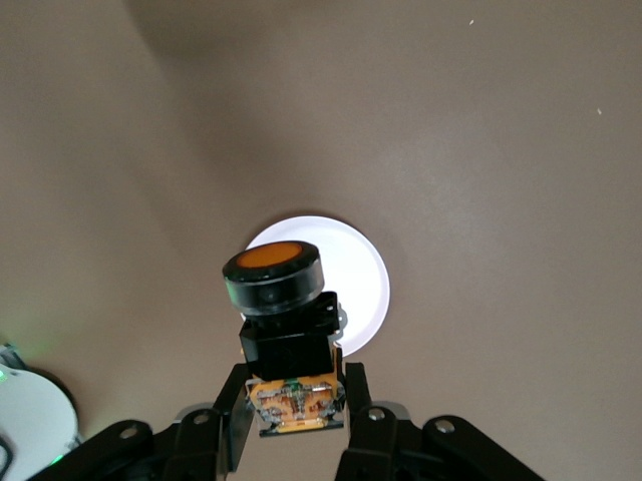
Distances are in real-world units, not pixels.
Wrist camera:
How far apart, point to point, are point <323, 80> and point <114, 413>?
about 532 millimetres
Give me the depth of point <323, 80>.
about 428 millimetres
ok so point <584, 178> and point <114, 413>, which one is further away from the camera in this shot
point <114, 413>
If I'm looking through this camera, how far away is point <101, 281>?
about 502 millimetres
